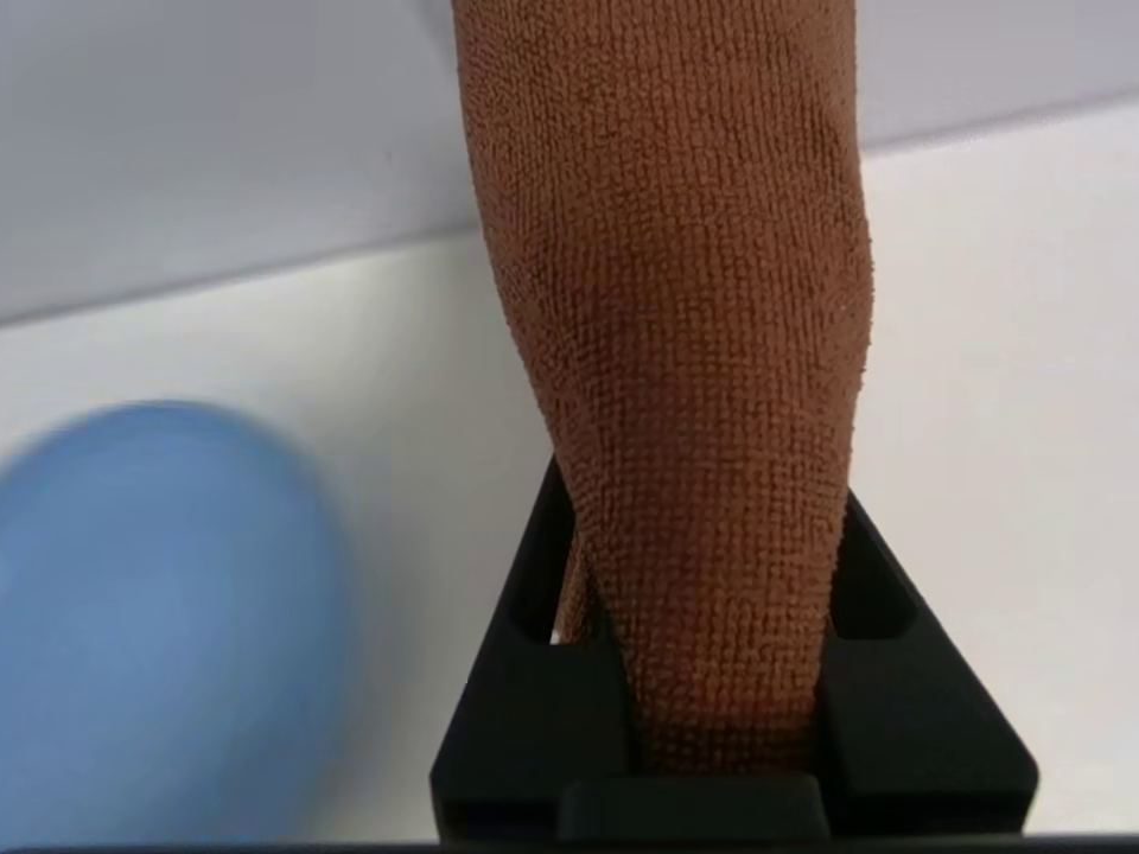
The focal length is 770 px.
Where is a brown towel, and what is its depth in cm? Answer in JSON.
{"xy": [679, 355], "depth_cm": 7.5}
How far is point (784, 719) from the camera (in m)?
0.073
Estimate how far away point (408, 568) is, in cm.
30.6
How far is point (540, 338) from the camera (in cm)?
8.4
